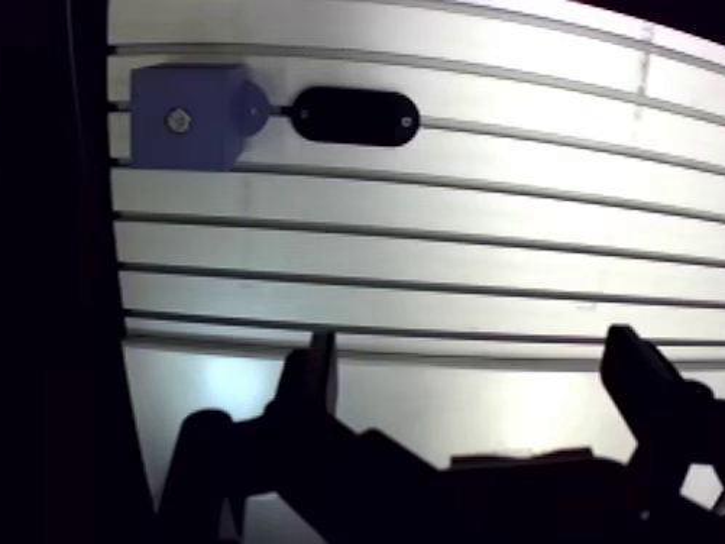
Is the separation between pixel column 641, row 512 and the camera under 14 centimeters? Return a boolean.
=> true
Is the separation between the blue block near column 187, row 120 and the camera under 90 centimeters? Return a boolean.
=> true
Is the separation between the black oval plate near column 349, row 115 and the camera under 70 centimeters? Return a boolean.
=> true
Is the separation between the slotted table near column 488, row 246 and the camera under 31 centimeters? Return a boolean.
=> false
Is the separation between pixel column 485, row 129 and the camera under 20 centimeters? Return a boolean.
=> false
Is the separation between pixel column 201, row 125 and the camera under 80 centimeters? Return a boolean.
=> true
